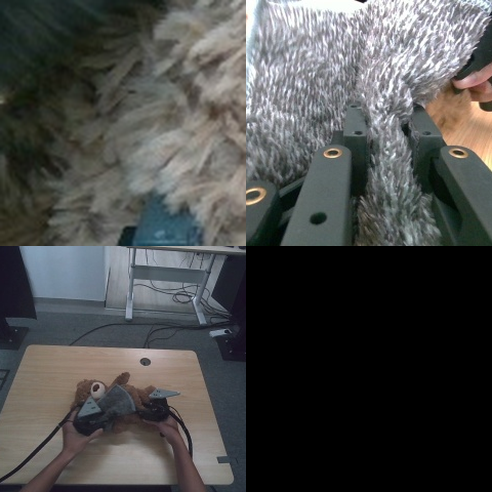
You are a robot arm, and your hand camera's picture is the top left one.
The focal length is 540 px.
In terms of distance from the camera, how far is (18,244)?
0.371ft

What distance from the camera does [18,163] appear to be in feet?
0.40

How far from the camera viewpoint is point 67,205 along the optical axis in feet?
0.35

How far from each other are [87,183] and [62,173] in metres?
0.01

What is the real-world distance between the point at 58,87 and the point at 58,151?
0.01 meters

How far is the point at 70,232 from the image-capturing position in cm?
10.6

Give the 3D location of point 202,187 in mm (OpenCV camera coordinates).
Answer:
(13, 10, 83)

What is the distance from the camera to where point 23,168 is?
12.1 cm

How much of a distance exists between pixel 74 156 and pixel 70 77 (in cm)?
1.7

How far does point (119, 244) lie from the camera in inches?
3.44

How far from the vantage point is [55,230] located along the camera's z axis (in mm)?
110

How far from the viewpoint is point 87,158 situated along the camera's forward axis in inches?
4.23

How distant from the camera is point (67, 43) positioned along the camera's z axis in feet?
0.38

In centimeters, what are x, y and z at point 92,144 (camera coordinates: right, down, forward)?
(-0.5, 0.4, 10.7)

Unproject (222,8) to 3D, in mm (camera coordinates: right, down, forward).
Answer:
(18, -20, 94)
